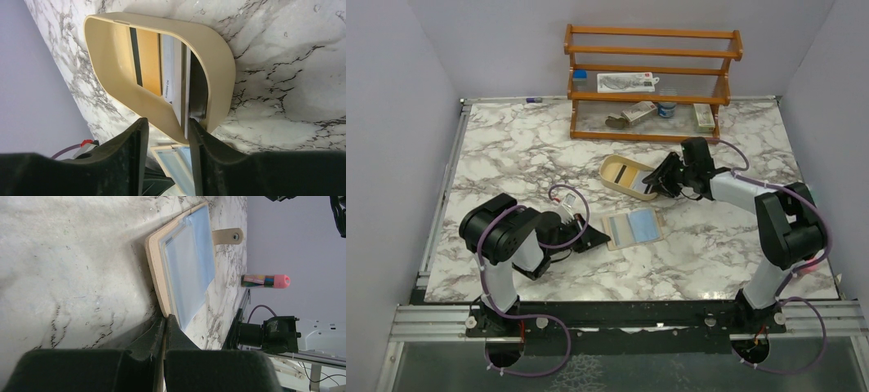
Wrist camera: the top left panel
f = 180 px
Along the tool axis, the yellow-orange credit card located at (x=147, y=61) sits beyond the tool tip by 85 mm.
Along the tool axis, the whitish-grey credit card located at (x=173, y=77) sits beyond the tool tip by 49 mm.
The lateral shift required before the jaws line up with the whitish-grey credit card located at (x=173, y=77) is 5 mm to the right.
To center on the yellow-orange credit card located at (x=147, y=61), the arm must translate left.
